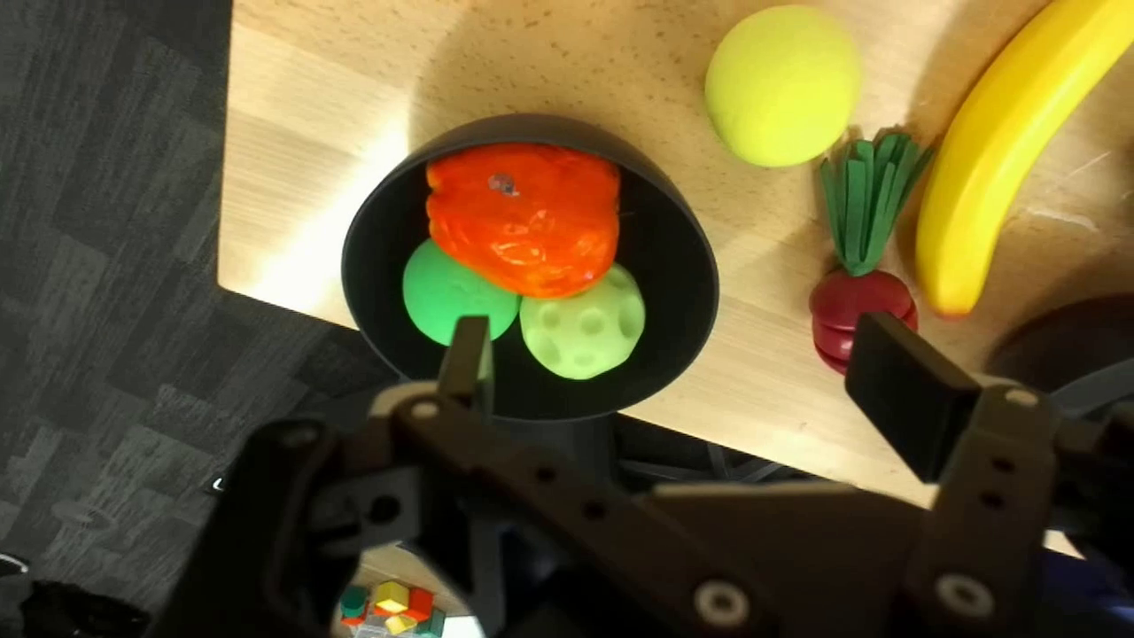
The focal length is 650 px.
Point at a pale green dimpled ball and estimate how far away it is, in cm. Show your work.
Position in the image: (583, 324)
Edges: (529, 349), (644, 305)
Size in pixels = sqrt((644 - 529)^2 + (349 - 305)^2) = 123 px
Real size ≈ 5.9 cm
Distance = focal length * real size / size in pixels = 650 * 5.9 / 123 = 31.2 cm
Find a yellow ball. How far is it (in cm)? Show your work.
Position in the image: (784, 83)
Edges: (704, 86), (860, 86)
Size in pixels = 860 - 704 = 156 px
Real size ≈ 5.6 cm
Distance = focal length * real size / size in pixels = 650 * 5.6 / 156 = 23.3 cm
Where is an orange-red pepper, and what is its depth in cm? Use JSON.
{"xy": [527, 217], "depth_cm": 25.8}
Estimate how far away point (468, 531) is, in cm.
10.0
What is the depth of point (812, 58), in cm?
23.0
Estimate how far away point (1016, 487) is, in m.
0.085
